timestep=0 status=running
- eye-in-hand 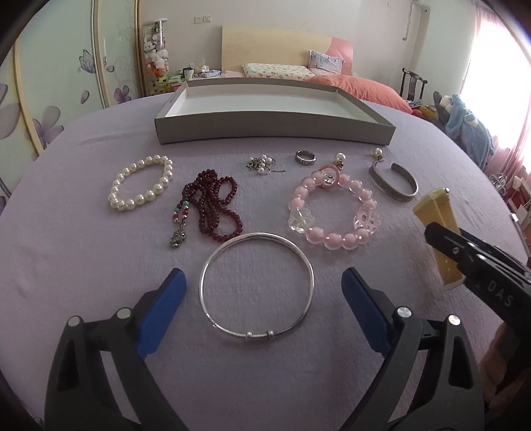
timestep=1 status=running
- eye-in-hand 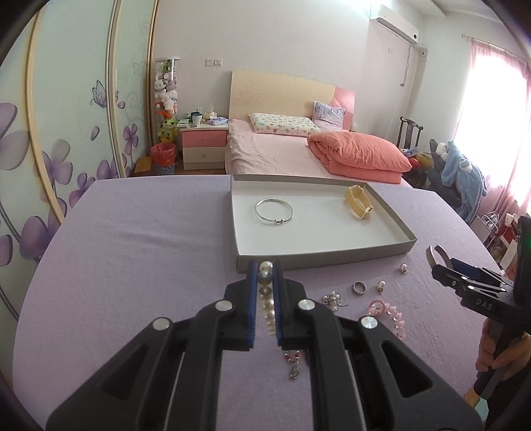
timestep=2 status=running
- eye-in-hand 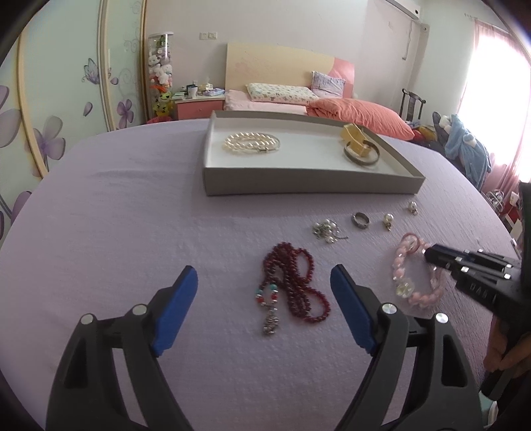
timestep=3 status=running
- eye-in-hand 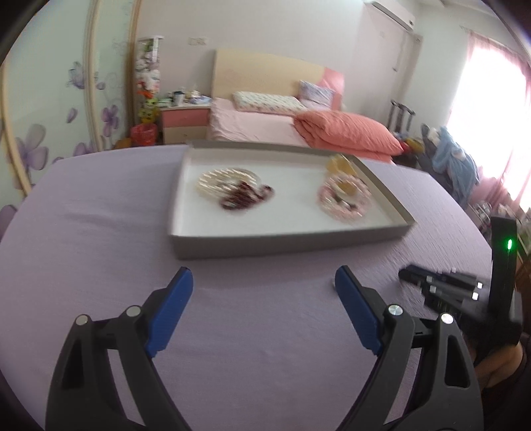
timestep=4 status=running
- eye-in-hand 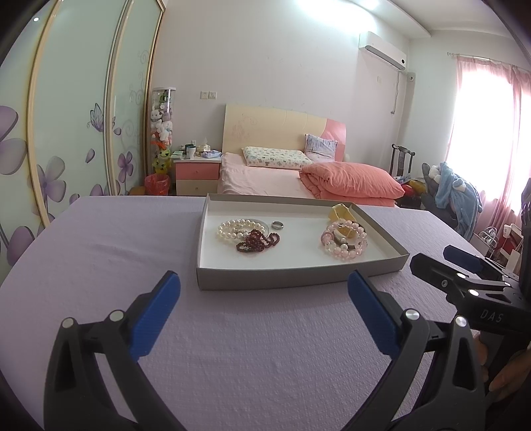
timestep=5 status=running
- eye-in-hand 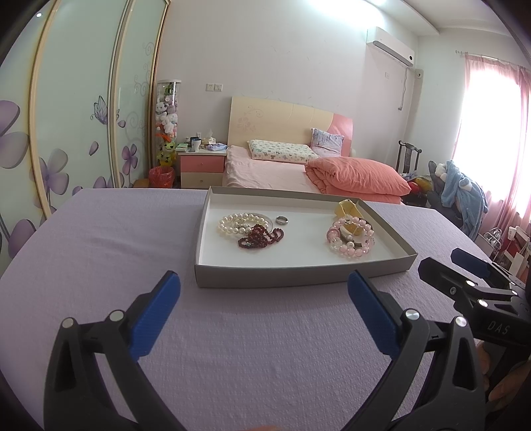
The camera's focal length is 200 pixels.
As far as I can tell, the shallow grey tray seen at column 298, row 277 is 220 mm from the camera.
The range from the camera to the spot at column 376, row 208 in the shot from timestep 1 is 419 mm.
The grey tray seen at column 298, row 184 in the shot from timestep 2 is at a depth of 219 mm.
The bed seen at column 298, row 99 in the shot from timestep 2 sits 1615 mm from the camera.
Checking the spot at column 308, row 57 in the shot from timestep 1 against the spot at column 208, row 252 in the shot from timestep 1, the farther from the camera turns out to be the spot at column 308, row 57 in the shot from timestep 1.
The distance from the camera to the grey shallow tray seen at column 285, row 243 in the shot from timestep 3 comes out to 198 mm.
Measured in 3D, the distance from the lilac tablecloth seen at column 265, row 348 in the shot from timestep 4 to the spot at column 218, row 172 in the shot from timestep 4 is 1894 mm.
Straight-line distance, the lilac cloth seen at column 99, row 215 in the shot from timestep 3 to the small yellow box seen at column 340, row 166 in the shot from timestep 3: 400 mm.
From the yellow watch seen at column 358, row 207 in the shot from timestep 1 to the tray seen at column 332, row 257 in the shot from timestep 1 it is 168 mm.
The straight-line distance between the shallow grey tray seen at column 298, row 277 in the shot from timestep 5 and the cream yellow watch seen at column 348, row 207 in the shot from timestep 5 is 235 mm.
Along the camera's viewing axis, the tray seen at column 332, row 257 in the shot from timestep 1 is 266 mm out.
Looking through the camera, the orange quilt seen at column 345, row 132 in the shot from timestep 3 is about 1098 mm away.
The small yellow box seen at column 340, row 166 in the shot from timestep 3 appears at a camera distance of 357 mm.
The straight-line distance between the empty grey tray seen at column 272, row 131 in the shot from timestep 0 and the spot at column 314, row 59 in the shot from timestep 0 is 2176 mm.
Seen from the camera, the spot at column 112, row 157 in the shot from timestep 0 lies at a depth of 197 mm.
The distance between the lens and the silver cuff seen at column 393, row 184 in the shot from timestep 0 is 200 mm.
